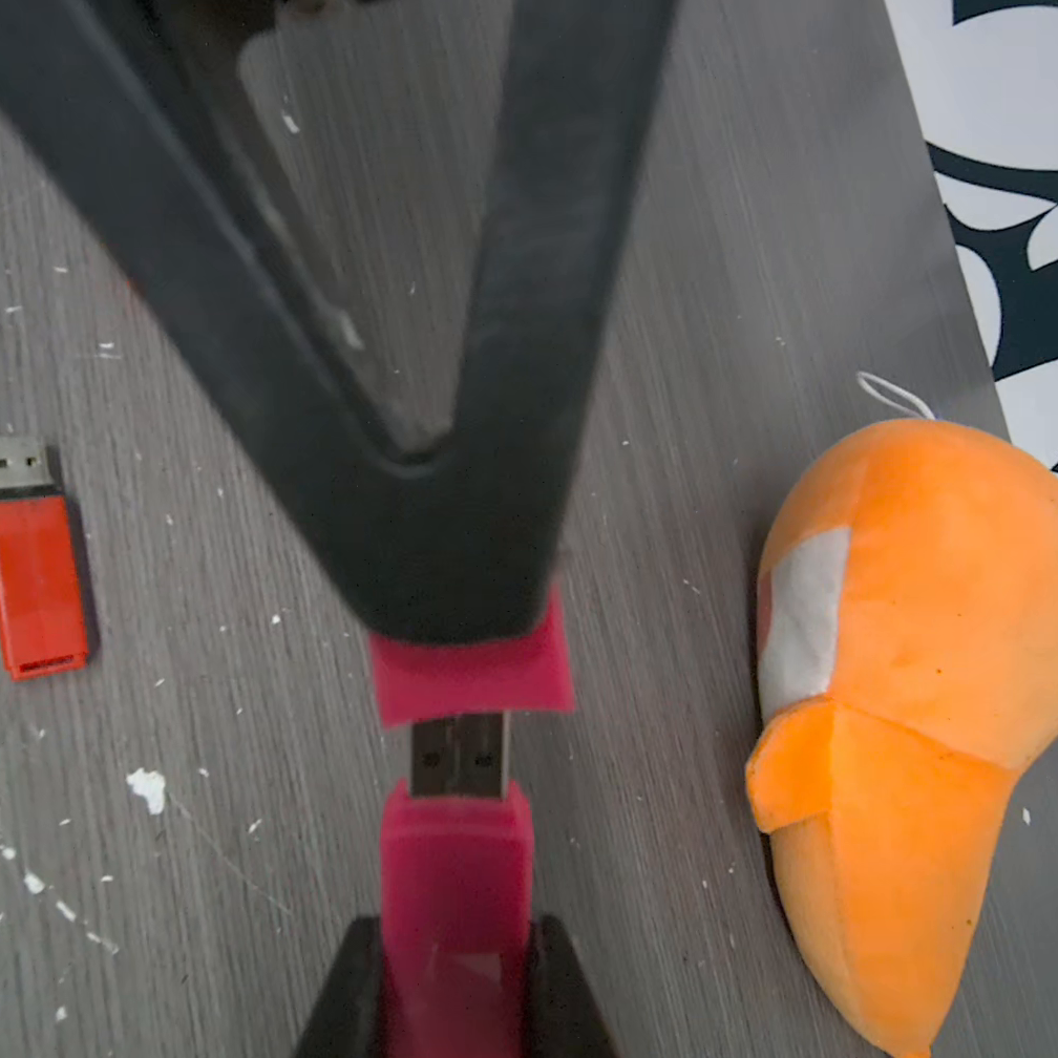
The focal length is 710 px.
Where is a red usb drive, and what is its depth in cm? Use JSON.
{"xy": [26, 522], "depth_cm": 16.4}
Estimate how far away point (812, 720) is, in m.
0.227
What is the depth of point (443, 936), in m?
0.084
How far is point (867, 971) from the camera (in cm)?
22.4
